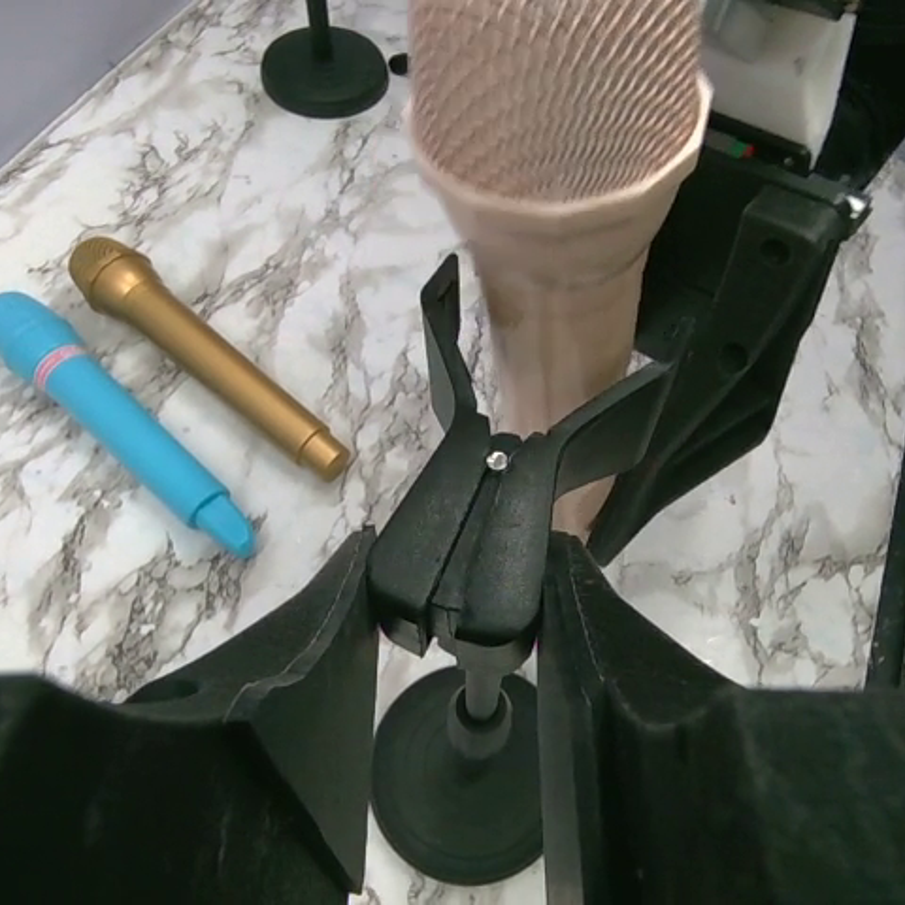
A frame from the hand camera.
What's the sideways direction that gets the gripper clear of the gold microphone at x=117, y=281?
Right.
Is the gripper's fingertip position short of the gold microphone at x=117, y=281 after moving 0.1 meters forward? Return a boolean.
True
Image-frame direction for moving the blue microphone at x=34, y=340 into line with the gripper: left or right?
Right.
